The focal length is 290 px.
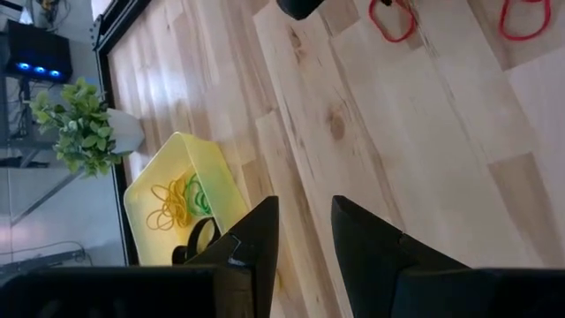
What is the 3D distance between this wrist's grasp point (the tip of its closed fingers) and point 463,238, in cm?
21.1

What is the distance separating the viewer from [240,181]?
16.13 inches

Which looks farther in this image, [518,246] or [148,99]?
[148,99]

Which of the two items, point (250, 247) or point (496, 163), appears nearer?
point (250, 247)

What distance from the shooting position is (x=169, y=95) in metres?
0.521

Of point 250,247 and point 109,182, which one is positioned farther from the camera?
point 109,182

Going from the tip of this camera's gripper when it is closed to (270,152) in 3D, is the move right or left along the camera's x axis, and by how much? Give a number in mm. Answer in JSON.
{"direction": "left", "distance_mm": 29}

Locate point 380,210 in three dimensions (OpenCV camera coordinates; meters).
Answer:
(0.099, 0.051, 0.294)

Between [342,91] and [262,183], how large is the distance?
15.8cm

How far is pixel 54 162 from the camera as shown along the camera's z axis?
327.2 cm

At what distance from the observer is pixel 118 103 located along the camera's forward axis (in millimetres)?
631

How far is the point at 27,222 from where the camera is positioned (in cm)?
365.5

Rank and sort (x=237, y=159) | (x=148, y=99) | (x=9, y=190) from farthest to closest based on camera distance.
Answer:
(x=9, y=190)
(x=148, y=99)
(x=237, y=159)

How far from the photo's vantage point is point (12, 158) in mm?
3168

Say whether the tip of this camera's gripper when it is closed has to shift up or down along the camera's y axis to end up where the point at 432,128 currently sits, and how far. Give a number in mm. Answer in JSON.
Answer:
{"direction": "up", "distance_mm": 50}

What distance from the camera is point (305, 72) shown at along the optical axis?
1.159ft

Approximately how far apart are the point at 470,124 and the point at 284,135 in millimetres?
202

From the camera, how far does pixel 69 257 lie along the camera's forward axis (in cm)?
273.9

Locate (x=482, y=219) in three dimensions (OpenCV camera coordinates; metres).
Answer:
(0.171, 0.050, 0.244)

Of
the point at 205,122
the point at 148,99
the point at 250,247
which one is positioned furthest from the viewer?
the point at 148,99

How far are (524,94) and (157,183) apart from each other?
487 millimetres

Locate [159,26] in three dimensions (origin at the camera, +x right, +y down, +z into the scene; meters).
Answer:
(-0.242, -0.260, 0.547)

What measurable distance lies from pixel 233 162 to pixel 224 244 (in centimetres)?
35.7

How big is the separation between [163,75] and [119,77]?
178 millimetres

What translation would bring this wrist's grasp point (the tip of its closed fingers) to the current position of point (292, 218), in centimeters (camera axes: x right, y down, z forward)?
(0.0, 5.2, 24.8)

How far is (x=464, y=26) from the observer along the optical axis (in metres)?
0.255

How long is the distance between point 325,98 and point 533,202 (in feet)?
0.706
